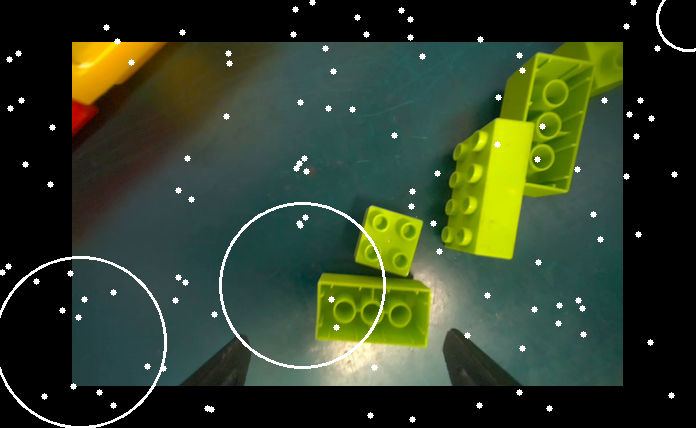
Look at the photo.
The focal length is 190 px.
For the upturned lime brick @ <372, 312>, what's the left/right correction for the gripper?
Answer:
Right: 1.6 cm.
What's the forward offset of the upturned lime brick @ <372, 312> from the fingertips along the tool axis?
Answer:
Around 1.6 cm.
